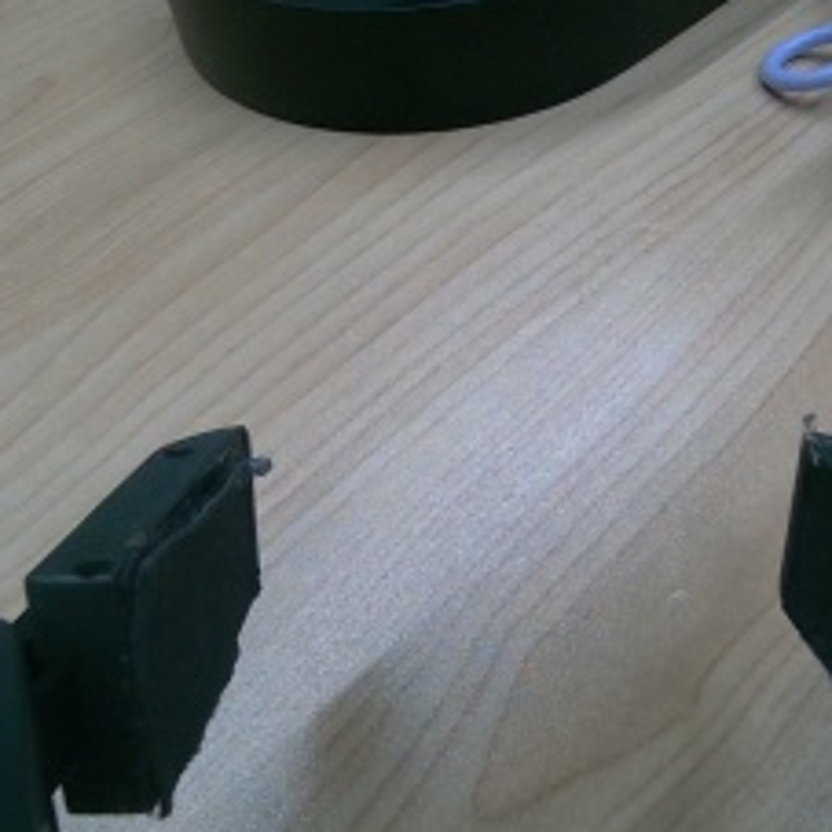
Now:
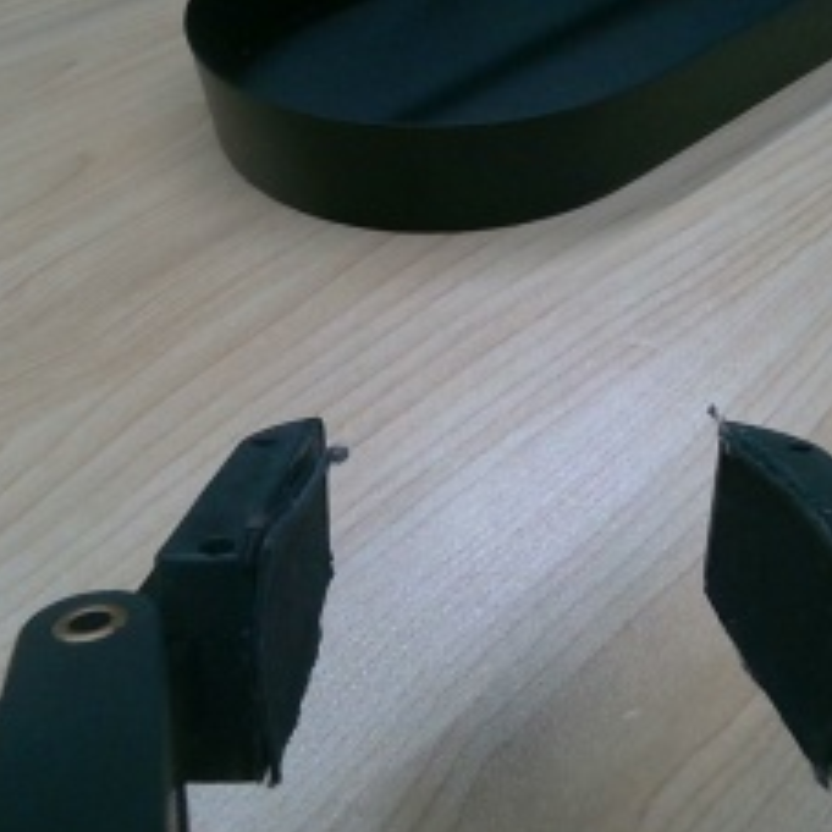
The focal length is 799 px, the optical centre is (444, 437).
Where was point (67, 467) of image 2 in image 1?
[56, 391]
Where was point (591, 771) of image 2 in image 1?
[640, 655]
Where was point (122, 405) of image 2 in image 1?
[109, 325]
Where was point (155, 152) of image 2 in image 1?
[121, 70]
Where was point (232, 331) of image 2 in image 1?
[219, 244]
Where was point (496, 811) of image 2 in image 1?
[543, 702]
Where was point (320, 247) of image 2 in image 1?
[305, 154]
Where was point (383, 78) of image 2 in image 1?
out of view
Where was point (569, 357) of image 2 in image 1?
[579, 246]
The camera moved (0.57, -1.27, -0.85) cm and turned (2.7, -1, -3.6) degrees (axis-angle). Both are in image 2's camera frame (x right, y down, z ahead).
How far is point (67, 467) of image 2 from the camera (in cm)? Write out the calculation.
Same point in image 1: (56, 391)
Lens distortion: small
With the camera's turn undone = (56, 391) rotated by (-2.7, 1, 3.6) degrees = (76, 405)
Parallax in y = 405 − 467 = -62 px
Pixels from centre = 405 − 437 = -32 px
Depth = (focal length × move down − pixels from centre × move ahead) / parallax = (799 × (-1.27) − (-32) × (-0.85)) / (-62) = (-1014.73 − 27.2) / (-62) = -1041.93 / (-62) = 16.8 cm
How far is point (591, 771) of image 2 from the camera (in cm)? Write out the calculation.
Same point in image 1: (640, 655)
Lens distortion: small
With the camera's turn undone = (640, 655) rotated by (-2.7, 1, 3.6) degrees = (642, 710)
Parallax in y = 710 − 771 = -61 px
Pixels from centre = 710 − 437 = 273 px
Depth = (focal length × move down − pixels from centre × move ahead) / parallax = (799 × (-1.27) − 273 × (-0.85)) / (-61) = (-1014.73 − (-232.05)) / (-61) = -782.68 / (-61) = 12.8 cm
